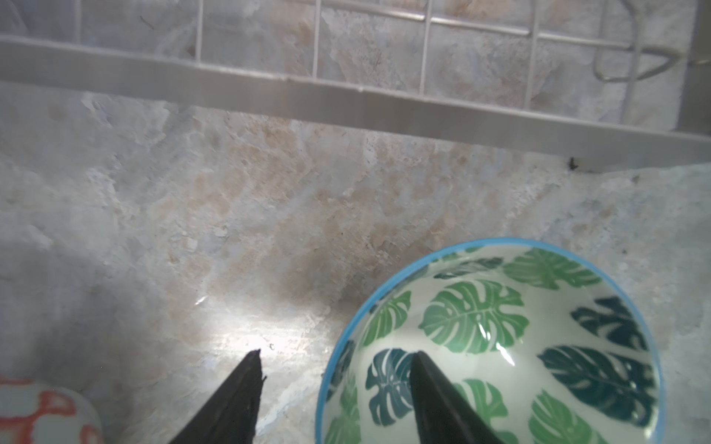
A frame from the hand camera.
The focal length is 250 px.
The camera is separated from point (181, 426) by 137 mm.
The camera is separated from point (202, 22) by 121 mm.
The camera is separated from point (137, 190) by 126 mm.
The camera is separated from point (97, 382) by 132 mm.
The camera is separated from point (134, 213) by 127 mm.
